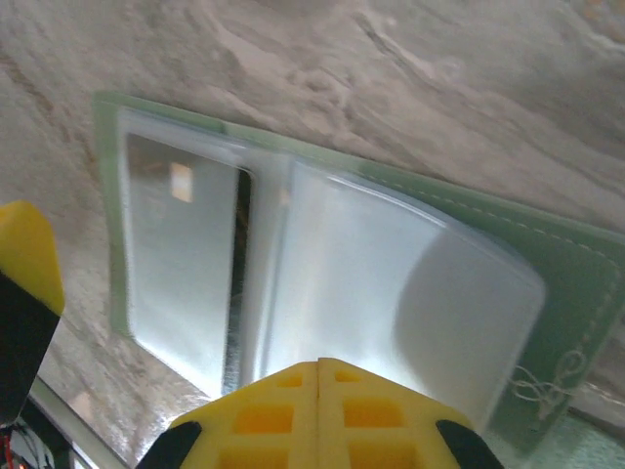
Looking at this photo, what's the depth of the point at (18, 117)? Say it as you would aloud. -> Eighteen centimetres.
Give the depth of the point at (312, 279) relative to the camera. Say it as you would aloud. -> Eleven centimetres.
What is the distance between the camera and the point at (170, 20)? Say it as you would aloud. -> Twelve centimetres.
Could you estimate how far the point at (90, 132) is from the camera? Say it as you would aloud. -> Fifteen centimetres.
Taking 4 centimetres as the threshold, is the point at (506, 297) beyond it from the camera? Reply YES or NO. -> YES.
